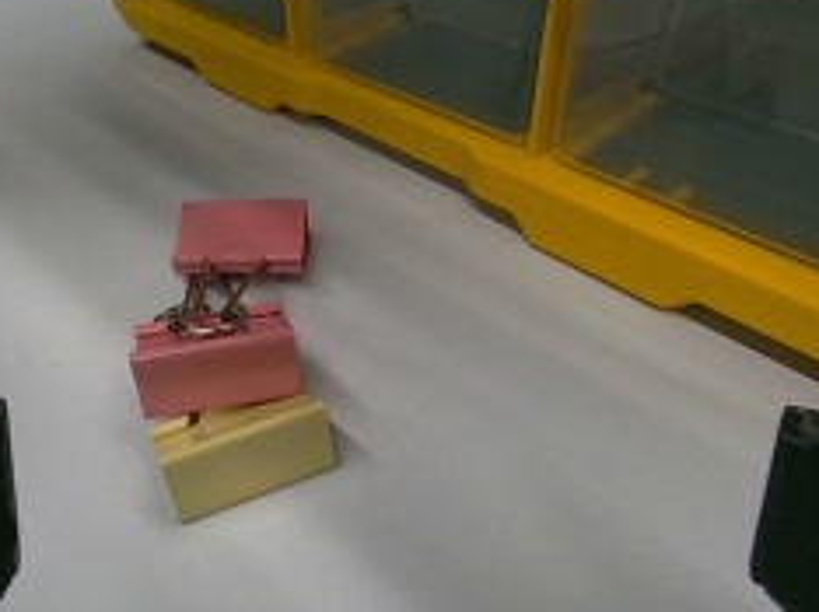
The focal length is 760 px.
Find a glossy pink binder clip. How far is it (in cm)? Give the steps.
Location: (243, 236)
Edges: (180, 237), (306, 237)
Apparent size = 306 - 180 = 126 px
True size ≈ 4.1 cm
Distance = focal length * true size / apparent size = 760 * 4.1 / 126 = 24.7 cm
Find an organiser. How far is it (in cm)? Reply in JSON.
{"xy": [743, 120], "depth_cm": 19.3}
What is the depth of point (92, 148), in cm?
32.8
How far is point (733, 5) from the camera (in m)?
0.18
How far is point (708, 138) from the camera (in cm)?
20.2
